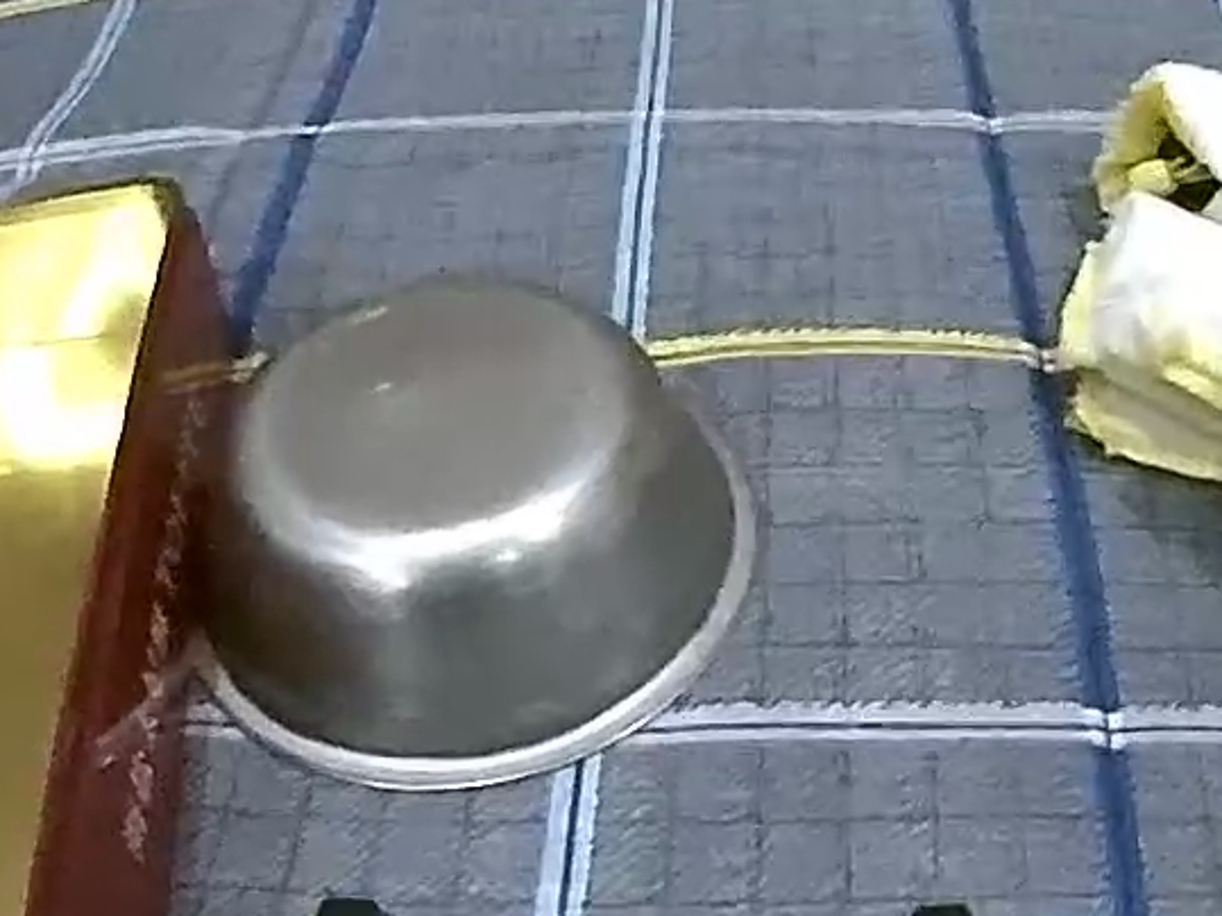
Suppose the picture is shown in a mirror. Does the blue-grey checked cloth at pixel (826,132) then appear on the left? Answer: Yes
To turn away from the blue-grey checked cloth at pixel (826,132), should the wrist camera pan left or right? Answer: Left
